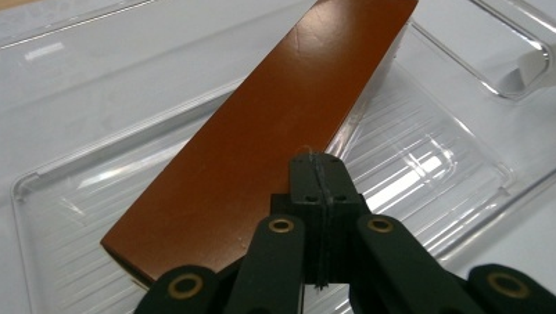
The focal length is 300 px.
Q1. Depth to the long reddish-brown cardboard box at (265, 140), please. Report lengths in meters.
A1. 0.107 m

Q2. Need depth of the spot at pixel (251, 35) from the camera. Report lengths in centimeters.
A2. 23.7 cm

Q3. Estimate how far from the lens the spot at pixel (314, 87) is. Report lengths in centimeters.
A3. 12.7 cm

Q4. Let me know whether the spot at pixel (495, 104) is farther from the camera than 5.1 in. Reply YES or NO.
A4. YES

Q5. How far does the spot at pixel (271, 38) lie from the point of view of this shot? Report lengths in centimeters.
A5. 23.5 cm

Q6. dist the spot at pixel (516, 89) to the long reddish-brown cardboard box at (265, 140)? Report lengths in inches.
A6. 8.0 in

